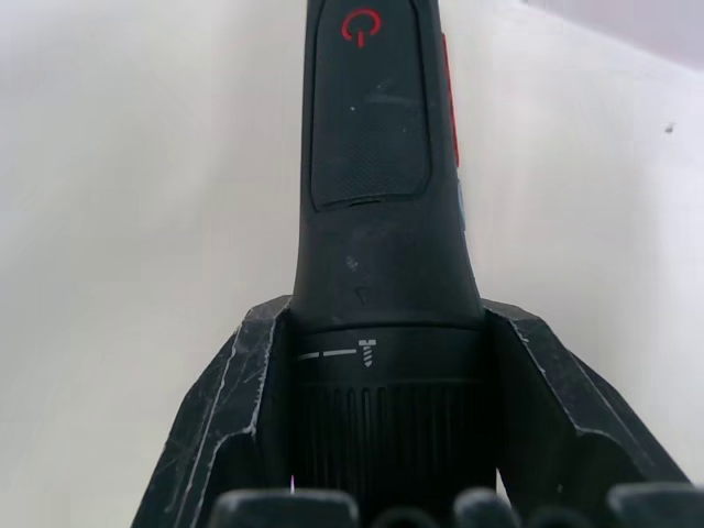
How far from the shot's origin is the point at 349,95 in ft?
0.28

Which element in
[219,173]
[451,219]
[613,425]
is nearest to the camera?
[613,425]

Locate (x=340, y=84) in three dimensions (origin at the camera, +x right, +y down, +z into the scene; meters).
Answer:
(-0.003, -0.036, 0.087)

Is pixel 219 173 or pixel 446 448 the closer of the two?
pixel 446 448

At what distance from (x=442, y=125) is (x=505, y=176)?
7.2cm

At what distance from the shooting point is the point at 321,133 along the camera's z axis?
0.283 ft

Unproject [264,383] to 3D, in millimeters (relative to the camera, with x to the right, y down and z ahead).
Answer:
(-13, 18, 63)

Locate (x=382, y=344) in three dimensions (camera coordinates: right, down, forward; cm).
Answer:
(0.5, 1.4, 7.1)

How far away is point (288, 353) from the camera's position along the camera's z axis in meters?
0.08

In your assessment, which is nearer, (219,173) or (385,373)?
(385,373)

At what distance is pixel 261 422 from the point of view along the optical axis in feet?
0.20

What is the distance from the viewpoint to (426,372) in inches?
2.76

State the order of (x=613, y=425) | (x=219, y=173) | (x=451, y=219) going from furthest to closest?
(x=219, y=173), (x=451, y=219), (x=613, y=425)

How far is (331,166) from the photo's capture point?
8.3 centimetres

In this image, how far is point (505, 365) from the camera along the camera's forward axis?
0.07m

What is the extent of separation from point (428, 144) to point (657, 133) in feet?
0.45

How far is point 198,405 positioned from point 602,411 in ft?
0.19

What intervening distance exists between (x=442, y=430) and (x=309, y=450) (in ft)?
0.07

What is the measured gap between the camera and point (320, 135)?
8.6 cm

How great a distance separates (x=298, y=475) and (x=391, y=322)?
0.100 ft

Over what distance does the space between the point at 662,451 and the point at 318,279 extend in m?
0.06

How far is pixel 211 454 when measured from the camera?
0.06 m

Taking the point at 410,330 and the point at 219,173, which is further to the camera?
the point at 219,173
